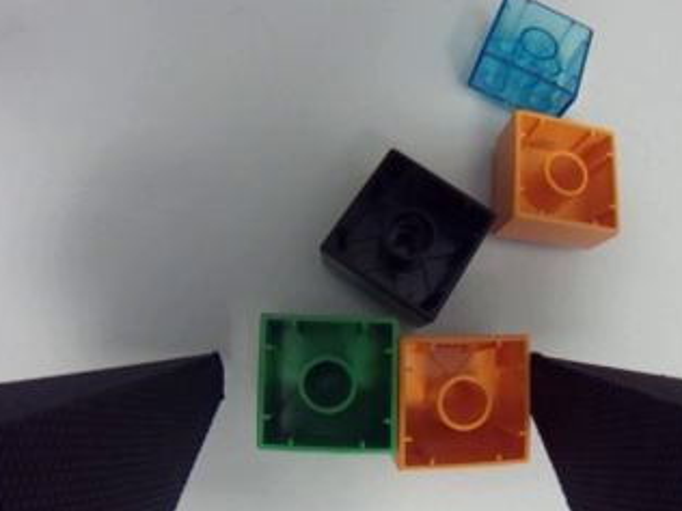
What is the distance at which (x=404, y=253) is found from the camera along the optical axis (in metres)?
0.115

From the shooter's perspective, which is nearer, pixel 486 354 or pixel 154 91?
pixel 486 354

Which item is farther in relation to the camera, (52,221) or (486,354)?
(52,221)

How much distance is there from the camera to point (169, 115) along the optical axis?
147 mm

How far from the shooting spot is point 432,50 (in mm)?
153

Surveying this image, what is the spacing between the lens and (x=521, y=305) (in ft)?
0.440

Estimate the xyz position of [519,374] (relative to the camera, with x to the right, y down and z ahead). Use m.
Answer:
(0.041, 0.028, 0.107)

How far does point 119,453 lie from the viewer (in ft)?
0.214

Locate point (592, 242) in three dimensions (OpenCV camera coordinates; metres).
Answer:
(0.071, -0.003, 0.126)

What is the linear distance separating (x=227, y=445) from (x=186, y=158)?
3.34 inches

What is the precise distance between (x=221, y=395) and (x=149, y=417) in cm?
4.1

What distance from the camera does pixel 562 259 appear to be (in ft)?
0.450

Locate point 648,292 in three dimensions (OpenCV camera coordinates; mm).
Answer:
(98, 13, 135)

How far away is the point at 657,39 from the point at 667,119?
4.1 centimetres

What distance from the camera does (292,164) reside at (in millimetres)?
143

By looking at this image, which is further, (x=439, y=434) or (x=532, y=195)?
(x=532, y=195)

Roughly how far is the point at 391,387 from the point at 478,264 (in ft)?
0.158

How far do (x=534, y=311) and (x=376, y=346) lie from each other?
52 millimetres

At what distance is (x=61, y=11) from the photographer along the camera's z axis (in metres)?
0.159

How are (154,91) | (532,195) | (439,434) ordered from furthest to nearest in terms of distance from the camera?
(154,91)
(532,195)
(439,434)

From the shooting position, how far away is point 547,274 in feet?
0.446

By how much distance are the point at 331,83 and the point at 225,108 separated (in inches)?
1.36

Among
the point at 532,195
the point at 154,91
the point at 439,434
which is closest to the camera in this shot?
the point at 439,434
